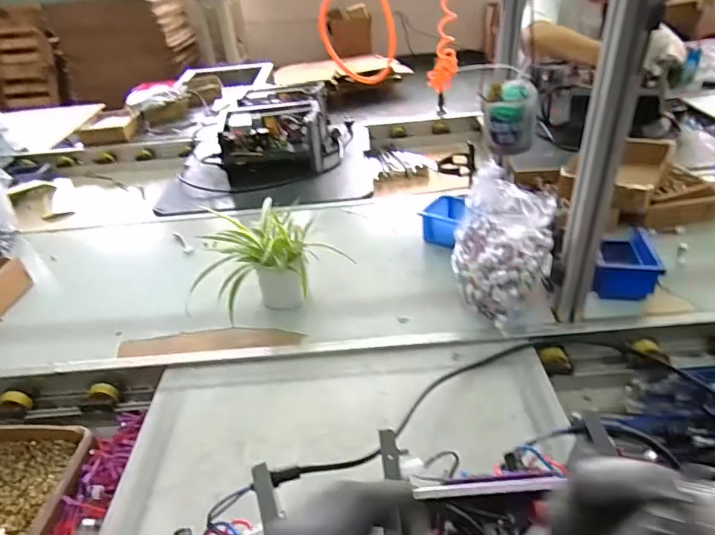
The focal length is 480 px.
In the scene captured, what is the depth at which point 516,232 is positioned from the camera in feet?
2.51

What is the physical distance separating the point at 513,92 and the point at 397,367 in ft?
1.39

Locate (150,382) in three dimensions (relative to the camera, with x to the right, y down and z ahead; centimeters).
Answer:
(-35.4, 19.7, 81.5)

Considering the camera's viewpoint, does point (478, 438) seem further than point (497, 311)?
No

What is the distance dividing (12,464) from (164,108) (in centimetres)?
159.7

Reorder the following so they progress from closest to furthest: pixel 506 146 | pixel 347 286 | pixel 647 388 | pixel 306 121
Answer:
pixel 506 146 < pixel 647 388 < pixel 347 286 < pixel 306 121

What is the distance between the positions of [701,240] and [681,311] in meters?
0.24

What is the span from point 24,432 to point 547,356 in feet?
2.77

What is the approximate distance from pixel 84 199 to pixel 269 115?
2.442 feet

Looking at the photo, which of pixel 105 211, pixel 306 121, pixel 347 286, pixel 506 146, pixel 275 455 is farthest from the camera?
pixel 105 211

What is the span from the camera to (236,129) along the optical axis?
52.32 inches

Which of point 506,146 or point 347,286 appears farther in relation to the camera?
point 347,286

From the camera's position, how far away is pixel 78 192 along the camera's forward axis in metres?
1.64

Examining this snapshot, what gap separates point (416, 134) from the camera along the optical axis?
1.70m

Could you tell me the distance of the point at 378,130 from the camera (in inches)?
67.93

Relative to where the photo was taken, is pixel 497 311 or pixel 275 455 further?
pixel 497 311

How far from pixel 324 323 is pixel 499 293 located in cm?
30.4

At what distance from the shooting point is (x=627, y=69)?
56.0 centimetres

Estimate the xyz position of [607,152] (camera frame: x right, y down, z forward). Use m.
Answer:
(0.327, -0.151, 0.625)

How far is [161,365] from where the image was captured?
0.80m

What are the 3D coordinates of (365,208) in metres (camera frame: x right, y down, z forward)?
(0.021, -0.147, 1.181)

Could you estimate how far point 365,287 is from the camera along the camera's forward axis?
0.89 meters

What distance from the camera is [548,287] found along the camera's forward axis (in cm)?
83.5
